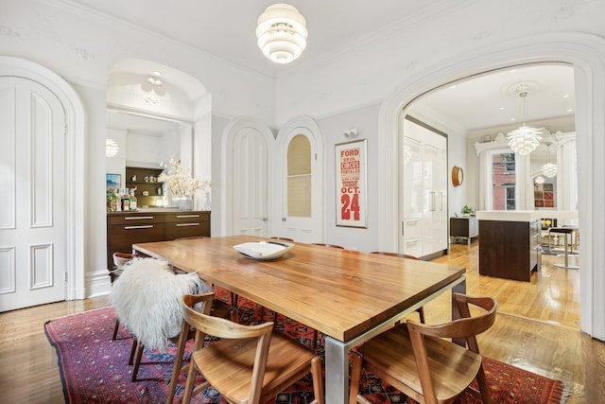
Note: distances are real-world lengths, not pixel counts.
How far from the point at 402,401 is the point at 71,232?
3.57 meters

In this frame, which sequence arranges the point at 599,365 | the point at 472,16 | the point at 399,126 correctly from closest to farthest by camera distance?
1. the point at 599,365
2. the point at 472,16
3. the point at 399,126

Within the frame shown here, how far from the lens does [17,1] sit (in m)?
2.87

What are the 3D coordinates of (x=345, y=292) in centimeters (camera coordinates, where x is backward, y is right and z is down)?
(-121, 19, 39)

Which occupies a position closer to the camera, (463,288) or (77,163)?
(463,288)

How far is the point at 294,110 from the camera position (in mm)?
4793

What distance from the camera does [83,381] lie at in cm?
174

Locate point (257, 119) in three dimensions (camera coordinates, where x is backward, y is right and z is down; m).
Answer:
(-4.79, -0.76, -1.40)

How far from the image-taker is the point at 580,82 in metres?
2.38

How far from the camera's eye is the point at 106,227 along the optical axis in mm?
3389

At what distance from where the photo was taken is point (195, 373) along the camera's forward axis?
128 centimetres

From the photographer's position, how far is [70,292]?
314 centimetres

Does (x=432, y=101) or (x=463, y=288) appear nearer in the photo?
(x=463, y=288)

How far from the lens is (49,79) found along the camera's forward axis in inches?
118

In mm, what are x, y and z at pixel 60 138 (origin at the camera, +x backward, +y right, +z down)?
(-3098, -2657, -697)

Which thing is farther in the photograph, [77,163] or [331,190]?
[331,190]

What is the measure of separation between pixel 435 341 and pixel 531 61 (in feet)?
9.24

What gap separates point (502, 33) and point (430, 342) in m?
3.00

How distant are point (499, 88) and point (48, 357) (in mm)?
6940

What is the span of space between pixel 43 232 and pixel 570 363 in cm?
480

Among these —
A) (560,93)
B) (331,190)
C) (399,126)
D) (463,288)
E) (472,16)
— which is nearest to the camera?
(463,288)

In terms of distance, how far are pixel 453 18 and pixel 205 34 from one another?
9.92ft

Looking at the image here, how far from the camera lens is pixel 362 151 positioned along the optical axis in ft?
12.7
